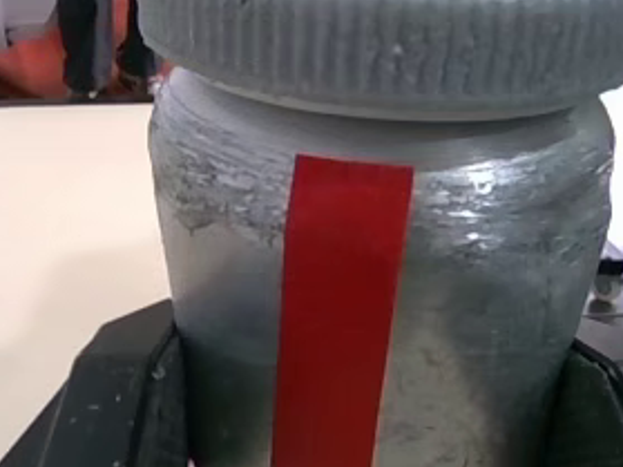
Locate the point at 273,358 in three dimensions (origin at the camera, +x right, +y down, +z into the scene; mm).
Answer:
(-3, 11, 76)

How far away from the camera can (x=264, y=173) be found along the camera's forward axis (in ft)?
0.230

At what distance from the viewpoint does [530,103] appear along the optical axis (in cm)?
6.6

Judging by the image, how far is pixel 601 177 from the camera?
0.247 ft

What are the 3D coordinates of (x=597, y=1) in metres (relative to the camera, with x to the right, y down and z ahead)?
(0.021, -0.017, 0.065)

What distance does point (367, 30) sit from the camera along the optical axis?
2.48 inches

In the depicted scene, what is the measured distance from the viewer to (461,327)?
2.85 inches

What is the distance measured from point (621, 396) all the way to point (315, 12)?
4.1cm

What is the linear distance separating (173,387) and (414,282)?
0.086ft

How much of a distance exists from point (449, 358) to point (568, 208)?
0.051 ft

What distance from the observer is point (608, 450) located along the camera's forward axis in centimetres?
7.4

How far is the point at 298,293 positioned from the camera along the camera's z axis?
0.236 feet

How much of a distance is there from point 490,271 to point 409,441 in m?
0.017

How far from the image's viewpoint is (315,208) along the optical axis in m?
0.069

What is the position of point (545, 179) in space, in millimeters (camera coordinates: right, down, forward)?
(19, -4, 70)

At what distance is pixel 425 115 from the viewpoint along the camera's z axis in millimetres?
65

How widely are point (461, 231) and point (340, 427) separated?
0.021 m

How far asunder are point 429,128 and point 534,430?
3.4 cm
